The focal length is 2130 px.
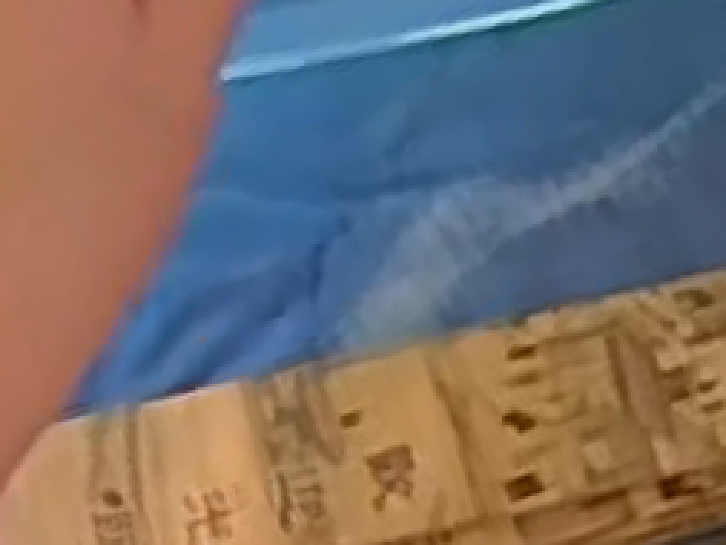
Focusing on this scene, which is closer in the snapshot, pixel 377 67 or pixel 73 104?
pixel 73 104

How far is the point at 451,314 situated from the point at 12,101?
0.11 meters

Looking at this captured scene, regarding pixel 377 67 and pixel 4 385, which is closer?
pixel 4 385

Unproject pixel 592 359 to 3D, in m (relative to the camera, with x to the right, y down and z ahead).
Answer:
(0.036, 0.014, 0.332)

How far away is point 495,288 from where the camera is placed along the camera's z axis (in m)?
0.35

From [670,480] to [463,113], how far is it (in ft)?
0.23

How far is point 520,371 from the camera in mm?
334

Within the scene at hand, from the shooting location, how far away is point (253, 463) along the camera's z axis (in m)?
0.34

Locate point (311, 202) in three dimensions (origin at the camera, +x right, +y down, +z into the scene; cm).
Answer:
(-0.8, -1.1, 35.3)

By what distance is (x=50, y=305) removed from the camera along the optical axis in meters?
0.27

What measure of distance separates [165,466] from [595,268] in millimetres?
77

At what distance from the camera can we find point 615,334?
1.093ft

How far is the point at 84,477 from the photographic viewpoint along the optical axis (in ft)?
1.11

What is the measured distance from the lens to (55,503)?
337 mm

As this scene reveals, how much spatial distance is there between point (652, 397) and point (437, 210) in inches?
1.98

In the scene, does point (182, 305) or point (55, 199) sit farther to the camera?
point (182, 305)

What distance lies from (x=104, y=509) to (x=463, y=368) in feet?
0.19

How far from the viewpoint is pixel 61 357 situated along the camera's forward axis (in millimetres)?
269

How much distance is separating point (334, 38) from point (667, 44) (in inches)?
2.17

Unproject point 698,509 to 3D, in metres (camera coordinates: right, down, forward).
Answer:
(0.052, 0.037, 0.327)

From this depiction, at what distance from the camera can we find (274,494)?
33.2 cm
